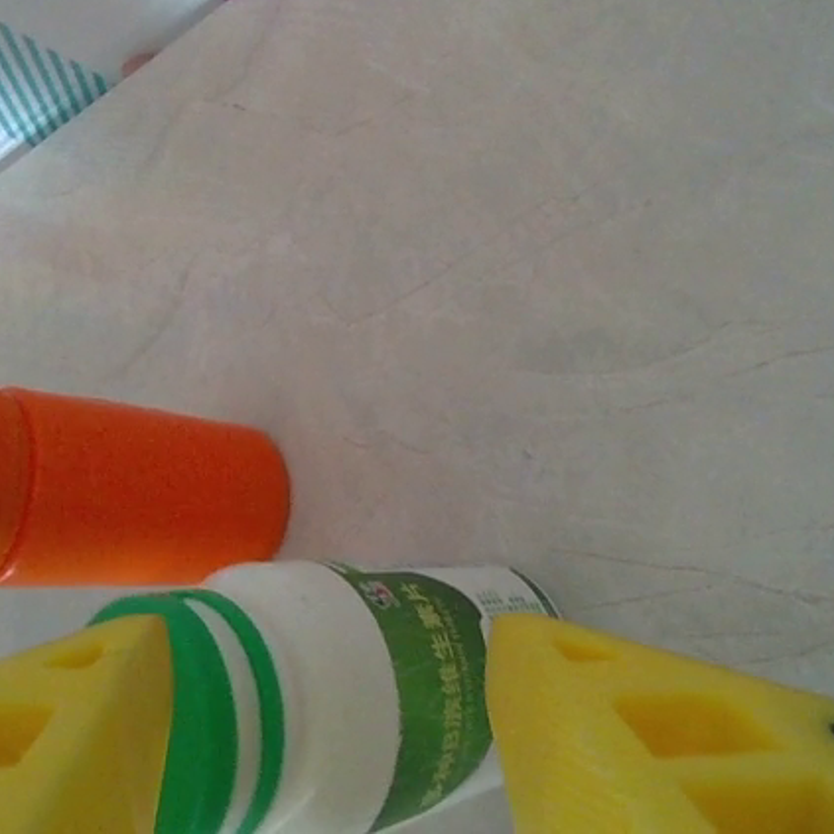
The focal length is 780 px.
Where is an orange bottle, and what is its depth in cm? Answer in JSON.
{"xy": [4, 487], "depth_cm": 18.0}
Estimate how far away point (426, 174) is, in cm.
23.5
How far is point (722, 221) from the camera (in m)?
0.174
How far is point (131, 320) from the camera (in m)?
0.335
